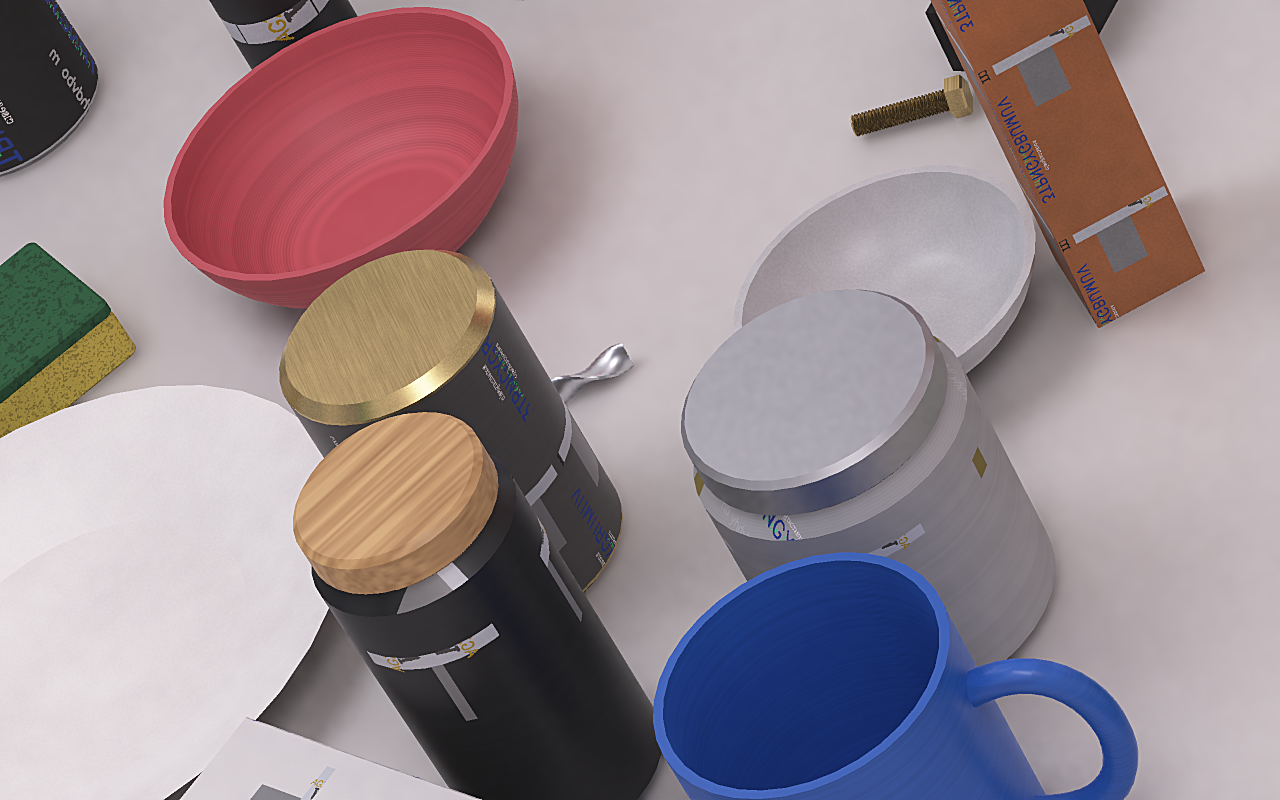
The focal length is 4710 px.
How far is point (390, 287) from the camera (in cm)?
147.7
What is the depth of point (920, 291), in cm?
154.1
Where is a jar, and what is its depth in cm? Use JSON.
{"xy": [472, 617], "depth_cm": 136.2}
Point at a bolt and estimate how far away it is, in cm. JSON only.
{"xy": [917, 108], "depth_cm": 160.0}
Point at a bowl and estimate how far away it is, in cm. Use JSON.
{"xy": [346, 154], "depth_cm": 171.2}
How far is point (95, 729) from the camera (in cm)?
155.4
